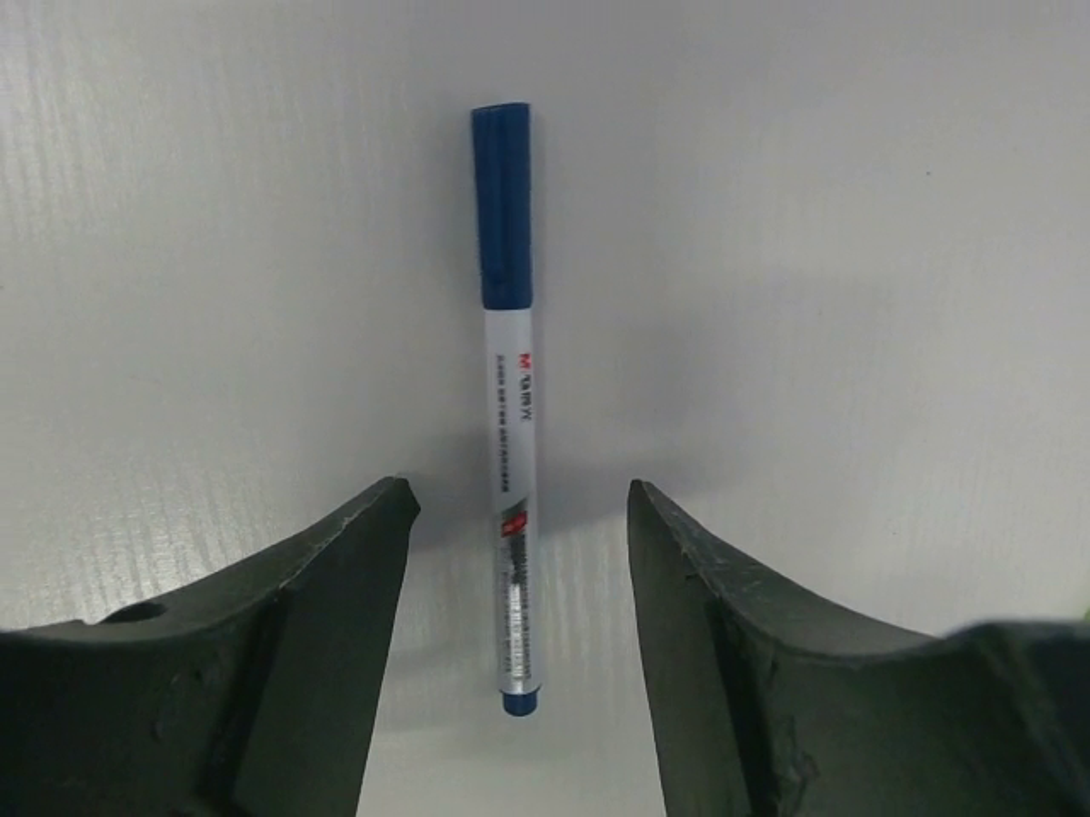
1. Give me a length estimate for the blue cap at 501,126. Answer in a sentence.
In the real world, the longest dimension of the blue cap at 501,126 is about 0.039 meters.
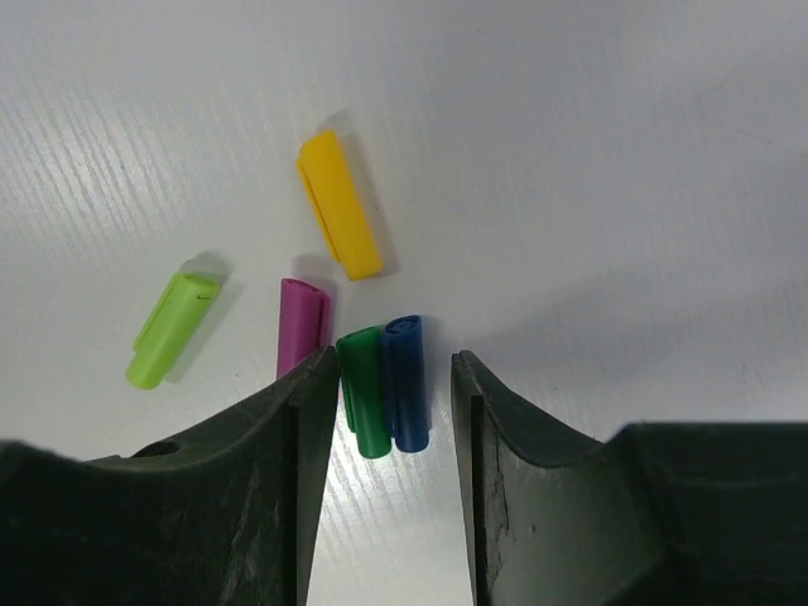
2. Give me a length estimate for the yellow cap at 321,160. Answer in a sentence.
In the real world, the longest dimension of the yellow cap at 321,160 is about 0.041 meters.
